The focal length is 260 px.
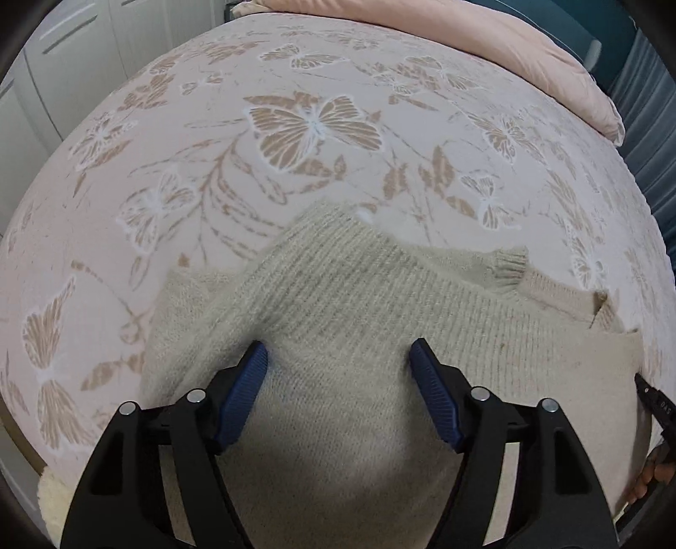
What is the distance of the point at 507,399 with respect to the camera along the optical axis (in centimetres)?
10.8

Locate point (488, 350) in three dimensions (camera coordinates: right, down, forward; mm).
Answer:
(83, 42, 121)

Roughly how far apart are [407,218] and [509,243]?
0.308 feet

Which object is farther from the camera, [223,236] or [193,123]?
[193,123]

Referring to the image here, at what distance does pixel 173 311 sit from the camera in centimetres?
11.8

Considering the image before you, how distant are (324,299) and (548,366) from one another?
151mm

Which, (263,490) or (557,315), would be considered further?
(557,315)

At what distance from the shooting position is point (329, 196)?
17.3cm

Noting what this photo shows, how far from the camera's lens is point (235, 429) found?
0.070 metres

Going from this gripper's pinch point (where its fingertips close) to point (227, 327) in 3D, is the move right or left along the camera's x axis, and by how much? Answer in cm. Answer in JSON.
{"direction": "left", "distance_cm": 4.6}

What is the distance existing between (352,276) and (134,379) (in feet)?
0.441

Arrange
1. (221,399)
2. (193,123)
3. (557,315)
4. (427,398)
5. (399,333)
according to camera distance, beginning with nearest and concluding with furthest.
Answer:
(221,399) < (427,398) < (399,333) < (557,315) < (193,123)

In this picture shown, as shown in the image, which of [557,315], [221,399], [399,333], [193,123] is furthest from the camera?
[193,123]

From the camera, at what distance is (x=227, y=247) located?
5.72 inches

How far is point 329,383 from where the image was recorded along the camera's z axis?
10.7 cm

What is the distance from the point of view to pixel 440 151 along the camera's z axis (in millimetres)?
217

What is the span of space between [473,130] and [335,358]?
0.303 m

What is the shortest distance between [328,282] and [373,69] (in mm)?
353

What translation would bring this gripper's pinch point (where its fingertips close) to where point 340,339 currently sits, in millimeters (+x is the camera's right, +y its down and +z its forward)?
(2, -6, -17)

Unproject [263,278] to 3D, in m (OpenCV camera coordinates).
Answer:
(-0.032, 0.002, 0.110)

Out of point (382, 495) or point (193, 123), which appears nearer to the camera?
point (382, 495)

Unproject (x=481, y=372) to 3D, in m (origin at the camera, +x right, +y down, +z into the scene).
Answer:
(0.076, 0.052, 0.115)

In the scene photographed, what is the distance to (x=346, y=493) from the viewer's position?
0.088m

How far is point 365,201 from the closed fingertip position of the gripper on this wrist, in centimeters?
9.8

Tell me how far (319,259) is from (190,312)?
7.2 centimetres

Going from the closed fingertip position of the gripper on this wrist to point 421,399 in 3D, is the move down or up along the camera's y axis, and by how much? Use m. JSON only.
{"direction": "down", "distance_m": 0.025}

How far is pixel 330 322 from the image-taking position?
0.377 feet
